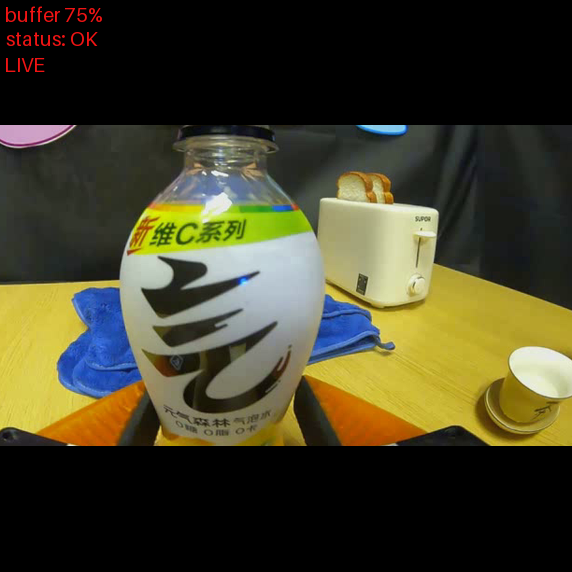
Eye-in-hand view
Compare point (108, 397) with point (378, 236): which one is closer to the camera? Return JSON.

{"result": "point (108, 397)"}

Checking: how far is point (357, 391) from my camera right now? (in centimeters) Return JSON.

{"result_cm": 26}

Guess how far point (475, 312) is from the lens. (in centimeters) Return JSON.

{"result_cm": 46}

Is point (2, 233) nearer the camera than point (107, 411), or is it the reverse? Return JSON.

{"result": "point (107, 411)"}

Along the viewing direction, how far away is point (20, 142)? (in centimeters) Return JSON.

{"result_cm": 35}

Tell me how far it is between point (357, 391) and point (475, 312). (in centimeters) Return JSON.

{"result_cm": 34}

